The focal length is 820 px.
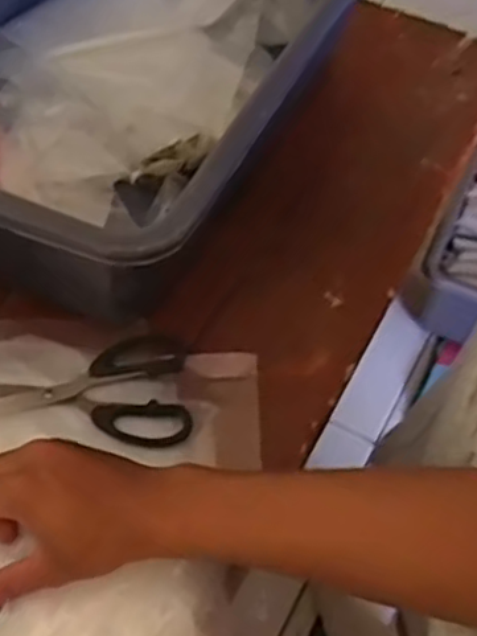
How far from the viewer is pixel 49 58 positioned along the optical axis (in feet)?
2.55

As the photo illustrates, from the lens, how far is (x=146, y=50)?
0.79 m

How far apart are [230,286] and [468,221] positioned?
17.16 inches

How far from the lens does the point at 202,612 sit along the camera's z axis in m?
0.52

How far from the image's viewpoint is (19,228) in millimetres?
517

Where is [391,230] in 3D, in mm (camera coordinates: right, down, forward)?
(129, -73, 745)

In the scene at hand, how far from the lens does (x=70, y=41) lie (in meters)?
0.80

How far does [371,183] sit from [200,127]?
0.529ft

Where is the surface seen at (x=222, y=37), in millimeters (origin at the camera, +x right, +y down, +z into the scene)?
(-20, -277, 852)

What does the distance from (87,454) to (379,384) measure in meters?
0.54

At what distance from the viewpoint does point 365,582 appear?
0.45 m

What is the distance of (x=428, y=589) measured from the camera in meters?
0.44

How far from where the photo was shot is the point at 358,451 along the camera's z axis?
94.8cm

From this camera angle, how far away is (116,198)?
70.8 centimetres

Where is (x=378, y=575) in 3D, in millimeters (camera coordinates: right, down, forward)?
(75, 142, 450)
